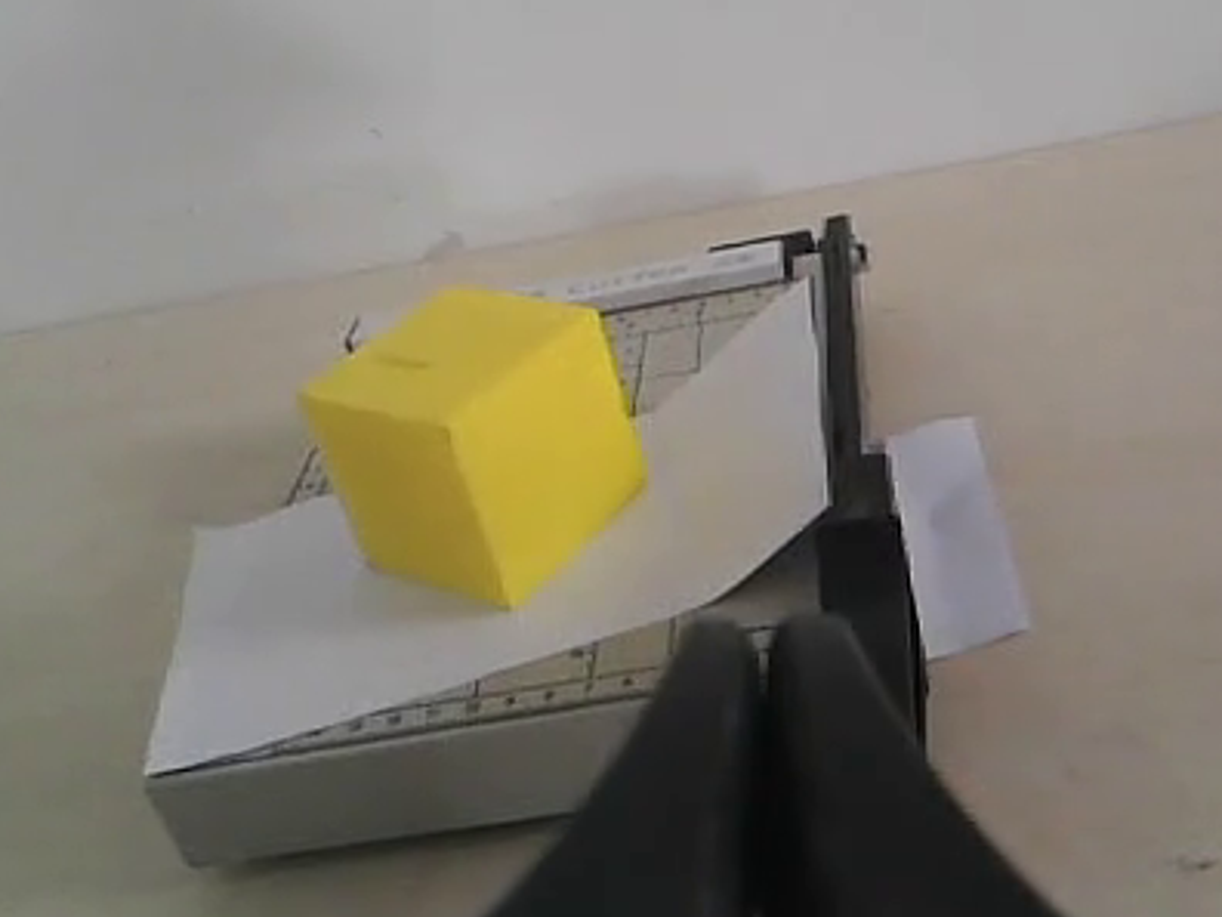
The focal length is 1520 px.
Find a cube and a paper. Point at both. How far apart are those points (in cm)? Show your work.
Cube: pixel (479, 443), depth ≈ 39.6 cm
Paper: pixel (300, 643), depth ≈ 42.0 cm
Offset in the image plane ≈ 7.8 cm
Depth offset = 42.0 - 39.6 = 2.4 cm
Total distance = sqrt(offset in the image plane^2 + depth offset^2) = sqrt(7.8^2 + 2.4^2) = 8.2 cm
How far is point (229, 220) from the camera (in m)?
0.721
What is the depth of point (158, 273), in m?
0.738
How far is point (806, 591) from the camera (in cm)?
39.5
